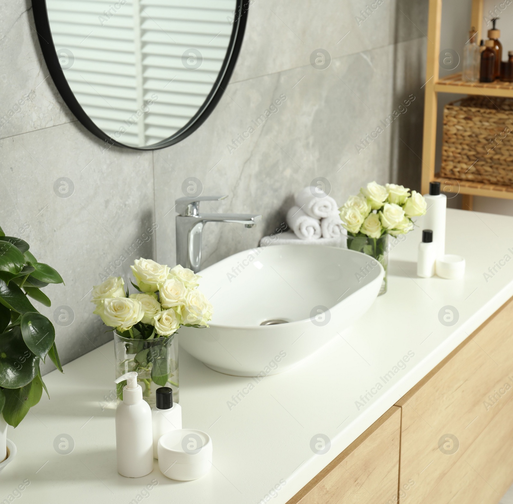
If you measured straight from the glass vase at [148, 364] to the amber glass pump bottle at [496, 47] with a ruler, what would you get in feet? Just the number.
5.5
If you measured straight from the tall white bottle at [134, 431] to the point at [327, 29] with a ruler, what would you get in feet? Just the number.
4.5
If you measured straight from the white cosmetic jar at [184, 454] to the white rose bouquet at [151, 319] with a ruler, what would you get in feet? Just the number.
0.8
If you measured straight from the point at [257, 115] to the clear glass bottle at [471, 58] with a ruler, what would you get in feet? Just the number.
2.9
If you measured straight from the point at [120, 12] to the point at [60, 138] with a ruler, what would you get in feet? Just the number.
0.9
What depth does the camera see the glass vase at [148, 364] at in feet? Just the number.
5.5
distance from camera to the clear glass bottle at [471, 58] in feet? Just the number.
9.7
